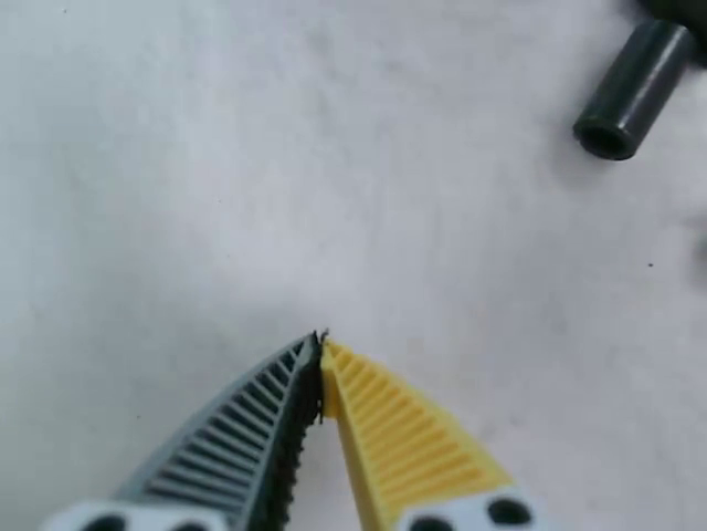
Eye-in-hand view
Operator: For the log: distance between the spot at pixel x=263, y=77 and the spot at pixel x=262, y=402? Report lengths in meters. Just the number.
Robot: 0.103
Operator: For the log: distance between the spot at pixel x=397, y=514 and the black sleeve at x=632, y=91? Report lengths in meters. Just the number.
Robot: 0.119
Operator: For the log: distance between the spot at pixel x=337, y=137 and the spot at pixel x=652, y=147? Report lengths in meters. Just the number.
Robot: 0.090
